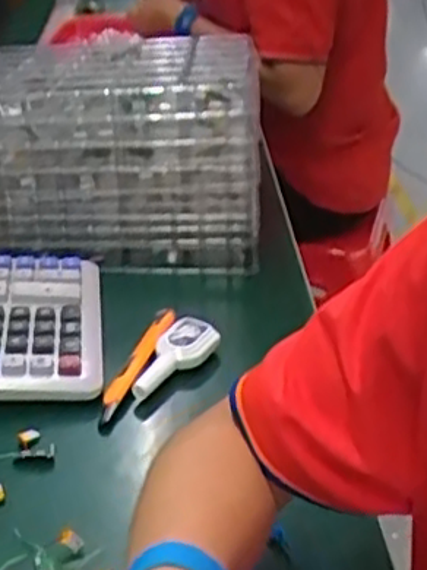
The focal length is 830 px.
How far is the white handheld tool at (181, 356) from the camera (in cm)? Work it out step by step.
Edges: (209, 323), (135, 401)
Physical size across the line of sight ≈ 8.3 cm
Size in the image = sqrt((209 - 135)^2 + (401 - 323)^2) = 108 px
Distance from the camera = focal length * physical size / size in the image = 830 * 8.3 / 108 = 63.8 cm
